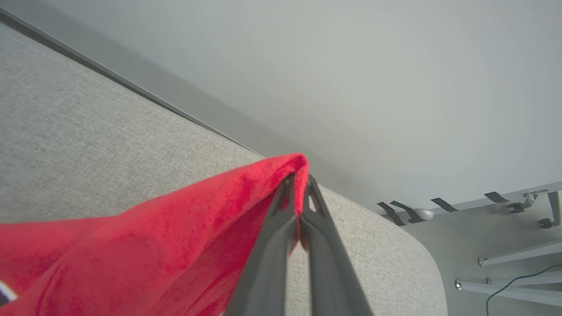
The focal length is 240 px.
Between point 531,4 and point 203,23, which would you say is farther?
point 203,23

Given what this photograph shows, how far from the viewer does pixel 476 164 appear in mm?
384

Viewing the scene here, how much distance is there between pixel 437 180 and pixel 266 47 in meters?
0.398

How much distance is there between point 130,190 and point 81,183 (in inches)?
1.28

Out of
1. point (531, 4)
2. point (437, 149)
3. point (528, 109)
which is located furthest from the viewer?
point (437, 149)

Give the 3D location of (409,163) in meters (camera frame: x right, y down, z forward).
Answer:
(0.237, 0.010, 0.433)

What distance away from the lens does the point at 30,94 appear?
18.5cm

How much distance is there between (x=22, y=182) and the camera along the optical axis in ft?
0.520

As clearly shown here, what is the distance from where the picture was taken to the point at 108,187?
0.184 m

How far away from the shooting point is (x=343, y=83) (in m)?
0.336

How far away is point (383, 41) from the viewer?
0.273 m

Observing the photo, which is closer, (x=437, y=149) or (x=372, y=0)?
(x=372, y=0)

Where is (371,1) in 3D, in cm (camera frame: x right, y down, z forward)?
(9.5, -16.4, 24.4)

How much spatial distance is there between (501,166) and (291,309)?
0.406 meters

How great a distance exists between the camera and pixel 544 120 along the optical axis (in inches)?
11.14

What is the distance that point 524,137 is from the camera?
1.026 feet

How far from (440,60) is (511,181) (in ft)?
0.961
